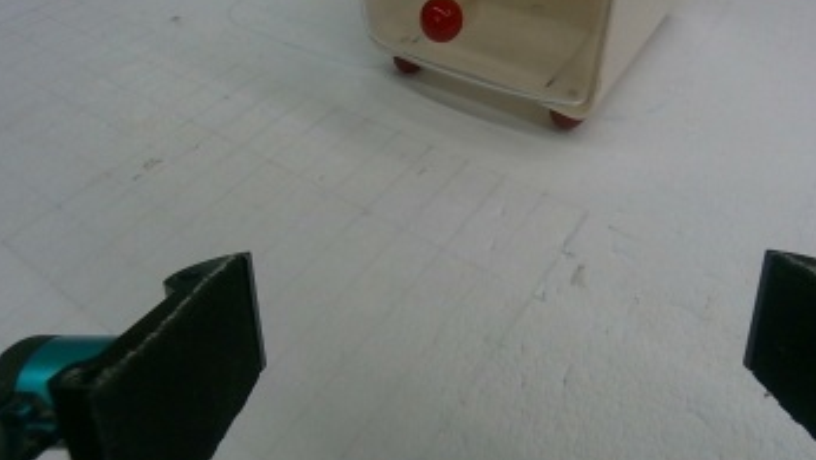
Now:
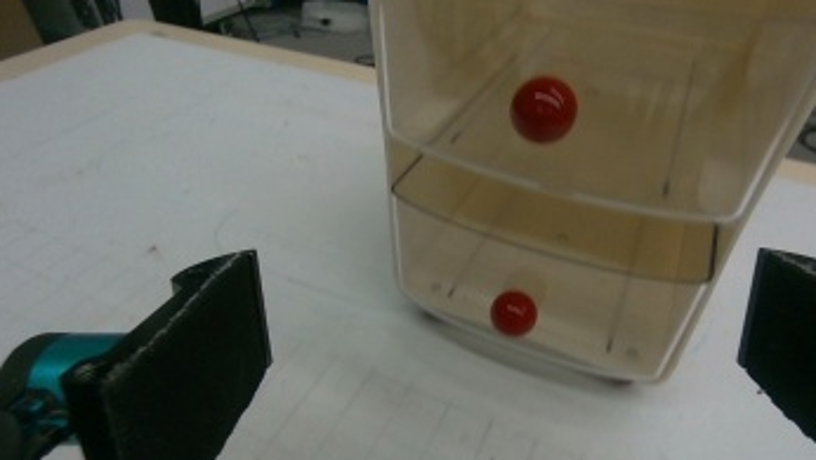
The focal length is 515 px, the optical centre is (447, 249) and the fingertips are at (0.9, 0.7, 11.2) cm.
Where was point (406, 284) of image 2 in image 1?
[375, 31]
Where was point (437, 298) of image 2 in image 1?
[404, 45]
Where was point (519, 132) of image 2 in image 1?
out of view
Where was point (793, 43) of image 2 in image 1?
out of view
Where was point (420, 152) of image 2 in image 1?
out of view
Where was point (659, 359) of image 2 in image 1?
[585, 90]
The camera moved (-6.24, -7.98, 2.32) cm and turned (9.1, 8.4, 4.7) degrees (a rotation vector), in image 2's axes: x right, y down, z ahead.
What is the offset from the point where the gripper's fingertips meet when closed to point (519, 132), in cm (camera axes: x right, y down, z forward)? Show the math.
Match in image 1: out of view, so can't triangulate
Depth ≈ 15.8 cm
Right of the camera = (x − centre x) × depth ÷ focal length = (519 − 447) × 15.8 ÷ 515 = 2.2 cm
Down from the camera = (y − centre y) × depth ÷ focal length = (132 − 249) × 15.8 ÷ 515 = -3.6 cm
From the fingertips = (right, down, depth) − fingertips = (2.2, -3.6, 15.8) − (0.9, 0.7, 11.2) = (1.3, -4.3, 4.6) cm
Between the fingers? no
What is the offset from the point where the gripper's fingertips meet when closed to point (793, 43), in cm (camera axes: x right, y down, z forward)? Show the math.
Match in image 1: out of view, so can't triangulate
Depth ≈ 12.3 cm
Right of the camera ≈ 8.4 cm
Down from the camera ≈ -5.0 cm
From the fingertips = (right, down, depth) − fingertips = (8.4, -5.0, 12.3) − (0.9, 0.7, 11.2) = (7.5, -5.7, 1.1) cm
Between the fingers? no
